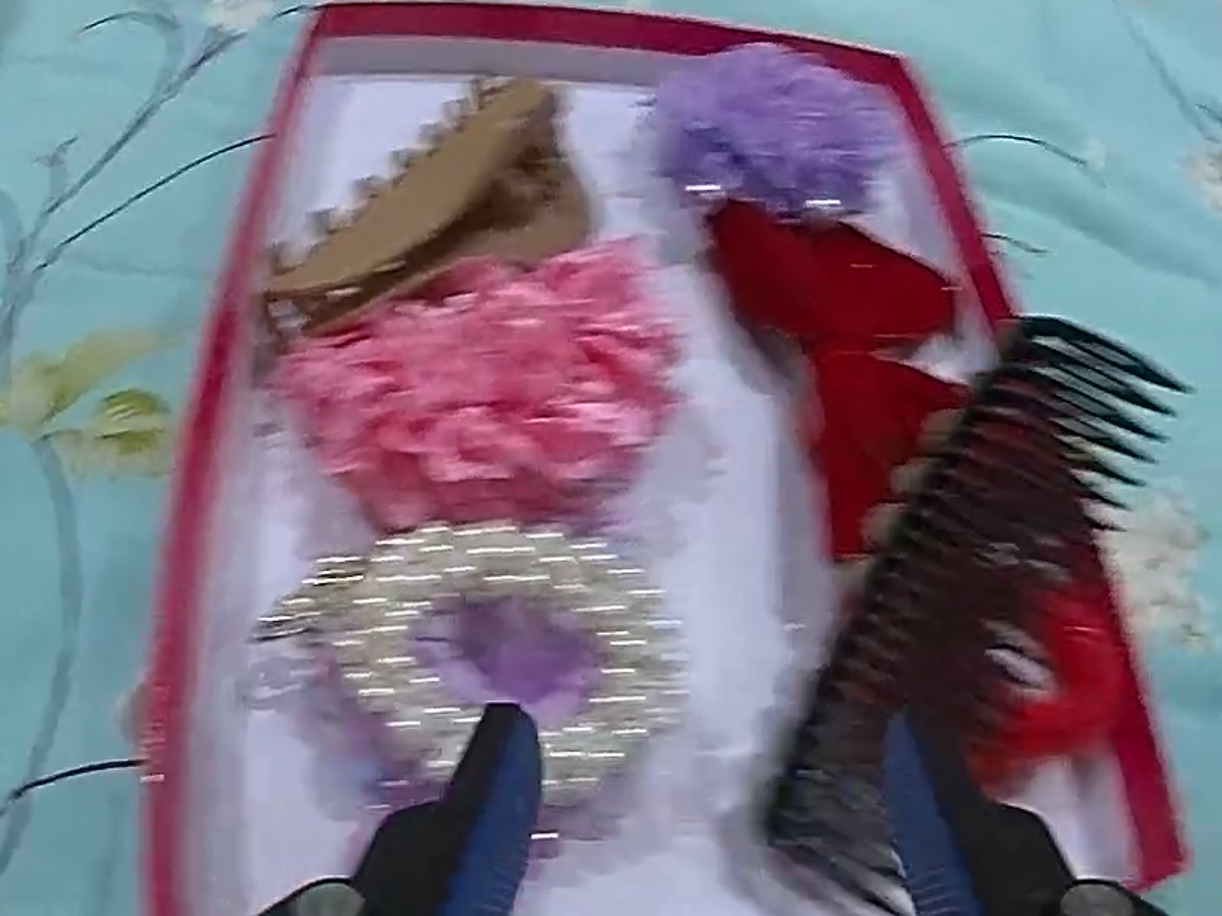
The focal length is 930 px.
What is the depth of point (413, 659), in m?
0.16
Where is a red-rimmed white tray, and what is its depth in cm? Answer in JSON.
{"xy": [214, 467], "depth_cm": 19.1}
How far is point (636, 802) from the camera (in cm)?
18.7
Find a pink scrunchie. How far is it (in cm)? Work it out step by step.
Pixel: (485, 392)
Opposite edges: (333, 479), (668, 323)
Apparent size = √((668 - 333)² + (479 - 323)²) = 370 px
True size ≈ 8.3 cm
Depth = focal length × true size / apparent size = 930 × 8.3 / 370 = 20.9 cm
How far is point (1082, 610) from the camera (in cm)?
20.0
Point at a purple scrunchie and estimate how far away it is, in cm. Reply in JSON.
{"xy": [772, 128], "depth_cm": 25.9}
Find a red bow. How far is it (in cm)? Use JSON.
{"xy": [847, 302], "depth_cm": 25.0}
